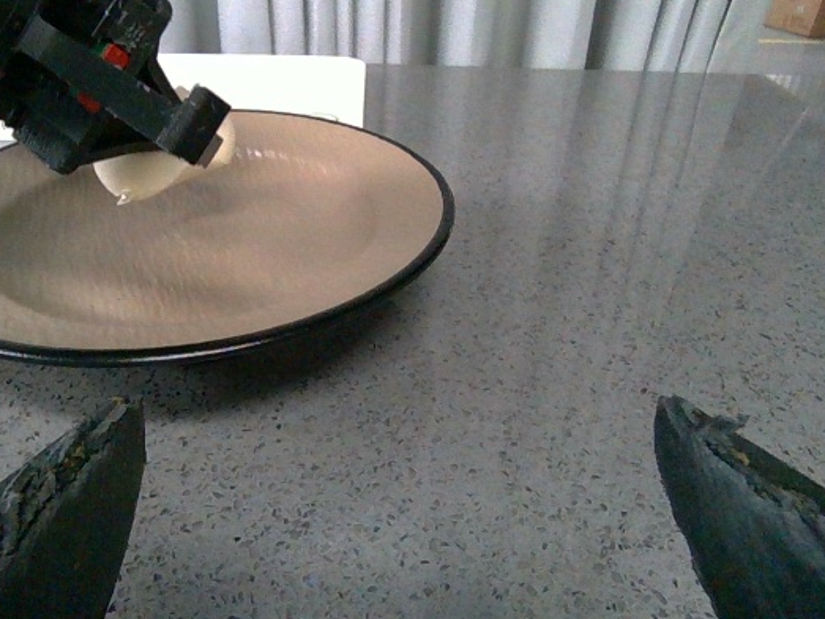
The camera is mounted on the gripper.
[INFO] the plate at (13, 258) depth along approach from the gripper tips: 6.0 in
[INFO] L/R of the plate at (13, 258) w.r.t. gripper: Left
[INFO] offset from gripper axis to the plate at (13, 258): Left 5.6 in; down 2.2 in
